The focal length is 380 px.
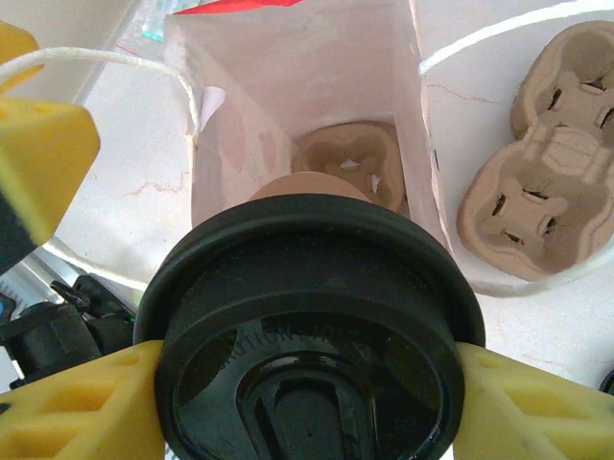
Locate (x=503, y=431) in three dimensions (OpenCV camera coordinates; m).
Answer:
(0.035, 0.036, 0.067)

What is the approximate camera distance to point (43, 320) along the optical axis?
352 millimetres

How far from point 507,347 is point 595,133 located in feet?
0.694

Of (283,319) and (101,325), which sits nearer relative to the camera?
(283,319)

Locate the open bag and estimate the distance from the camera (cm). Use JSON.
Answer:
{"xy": [288, 77], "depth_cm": 26.6}

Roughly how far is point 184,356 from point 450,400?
5.6 centimetres

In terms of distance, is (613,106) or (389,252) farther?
(613,106)

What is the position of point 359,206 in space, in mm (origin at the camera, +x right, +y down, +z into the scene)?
(11, -5, 79)

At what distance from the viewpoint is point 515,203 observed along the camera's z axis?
34.1 centimetres

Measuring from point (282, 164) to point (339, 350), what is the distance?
292 mm

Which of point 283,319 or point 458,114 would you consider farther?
point 458,114

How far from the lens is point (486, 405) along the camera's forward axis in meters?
0.072

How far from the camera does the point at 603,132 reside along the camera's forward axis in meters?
0.325

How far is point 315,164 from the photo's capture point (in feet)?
1.307

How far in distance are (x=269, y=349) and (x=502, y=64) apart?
427 millimetres

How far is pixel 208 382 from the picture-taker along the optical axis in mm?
77

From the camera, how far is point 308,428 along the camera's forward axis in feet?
0.261

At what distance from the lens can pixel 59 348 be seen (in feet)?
1.139
